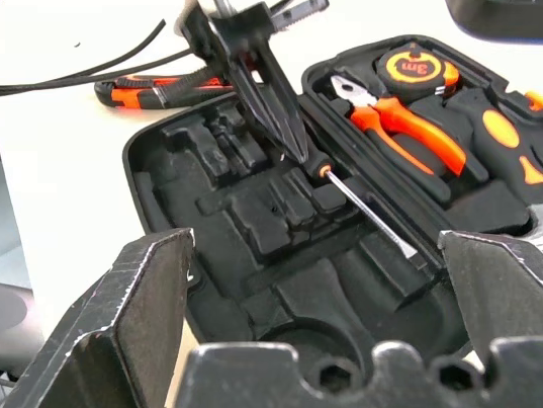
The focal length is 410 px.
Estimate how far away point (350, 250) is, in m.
0.244
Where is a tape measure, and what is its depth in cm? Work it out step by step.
Position in the image: (412, 72)
Endpoints: (382, 57), (447, 94)
Size in the image = sqrt((447 - 382)^2 + (94 - 57)^2) = 75 px
Real size: about 6.4 cm
Distance = focal length * real size / size in the image = 410 * 6.4 / 75 = 35.0 cm
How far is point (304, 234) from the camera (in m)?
0.247
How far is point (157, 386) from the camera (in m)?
0.071
